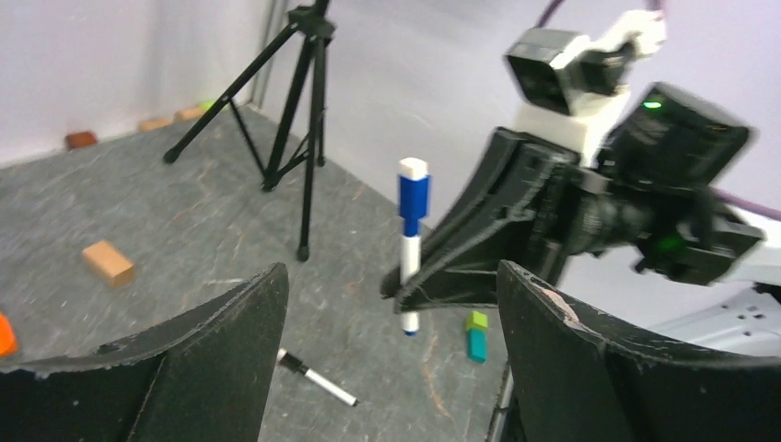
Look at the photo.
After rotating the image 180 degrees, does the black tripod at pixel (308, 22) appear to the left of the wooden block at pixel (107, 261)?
yes
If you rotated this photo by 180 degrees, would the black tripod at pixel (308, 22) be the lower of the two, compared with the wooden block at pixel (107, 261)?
yes
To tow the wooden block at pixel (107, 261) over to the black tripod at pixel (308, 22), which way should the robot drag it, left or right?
right
